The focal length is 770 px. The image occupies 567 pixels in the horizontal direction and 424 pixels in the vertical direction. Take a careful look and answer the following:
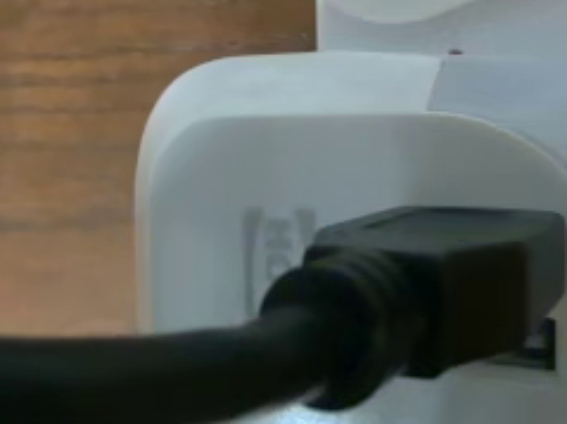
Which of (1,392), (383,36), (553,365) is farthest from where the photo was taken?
(383,36)

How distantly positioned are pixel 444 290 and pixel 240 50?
110mm

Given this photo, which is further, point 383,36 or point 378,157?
point 383,36

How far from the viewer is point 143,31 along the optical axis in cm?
15.8

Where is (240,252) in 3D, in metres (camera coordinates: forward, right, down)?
(0.091, -0.005, 0.005)

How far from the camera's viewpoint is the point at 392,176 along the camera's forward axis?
0.08 metres

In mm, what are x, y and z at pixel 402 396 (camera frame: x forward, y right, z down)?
(83, 12, 19)

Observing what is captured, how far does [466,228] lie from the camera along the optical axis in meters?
0.06

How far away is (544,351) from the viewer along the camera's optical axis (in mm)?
77

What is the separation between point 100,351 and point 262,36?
0.12 m

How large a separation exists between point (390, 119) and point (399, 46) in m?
0.04

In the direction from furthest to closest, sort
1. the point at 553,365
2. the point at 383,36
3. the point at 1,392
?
the point at 383,36
the point at 553,365
the point at 1,392

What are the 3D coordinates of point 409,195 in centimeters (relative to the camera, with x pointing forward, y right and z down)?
(8.0, 1.3, -0.2)

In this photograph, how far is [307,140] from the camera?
85 mm

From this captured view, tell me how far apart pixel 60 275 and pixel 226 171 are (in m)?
0.10

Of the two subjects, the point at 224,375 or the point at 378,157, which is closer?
the point at 224,375

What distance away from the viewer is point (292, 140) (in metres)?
0.09

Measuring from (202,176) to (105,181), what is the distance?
0.263ft

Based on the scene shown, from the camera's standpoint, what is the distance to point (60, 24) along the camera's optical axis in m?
0.17

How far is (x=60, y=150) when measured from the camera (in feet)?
0.56

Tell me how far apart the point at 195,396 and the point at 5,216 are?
0.509 feet

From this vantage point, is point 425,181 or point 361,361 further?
point 425,181

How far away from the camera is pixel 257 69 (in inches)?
3.60
